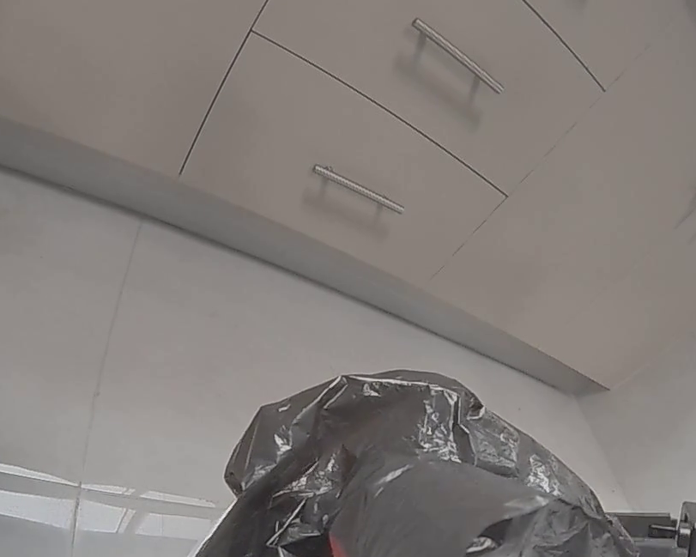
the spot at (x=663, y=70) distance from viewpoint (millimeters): 592
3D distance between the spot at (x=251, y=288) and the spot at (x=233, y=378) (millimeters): 201
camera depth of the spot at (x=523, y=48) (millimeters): 565
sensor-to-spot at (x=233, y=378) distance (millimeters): 552
